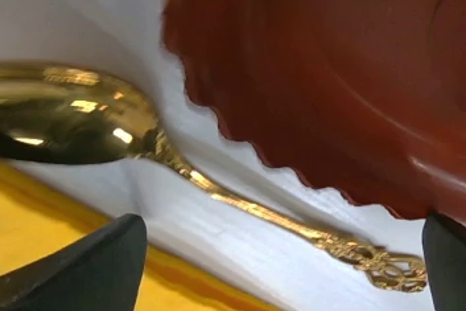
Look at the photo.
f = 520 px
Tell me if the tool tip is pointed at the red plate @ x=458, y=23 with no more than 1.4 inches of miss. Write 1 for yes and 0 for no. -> 0
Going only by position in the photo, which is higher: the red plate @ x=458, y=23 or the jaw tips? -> The red plate @ x=458, y=23
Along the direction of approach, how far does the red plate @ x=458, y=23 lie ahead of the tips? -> 0.3 inches
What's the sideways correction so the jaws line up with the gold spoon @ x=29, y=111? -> Left by 1.9 inches
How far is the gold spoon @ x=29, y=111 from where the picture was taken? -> 4.0 inches
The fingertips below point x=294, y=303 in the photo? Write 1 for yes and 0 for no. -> 0
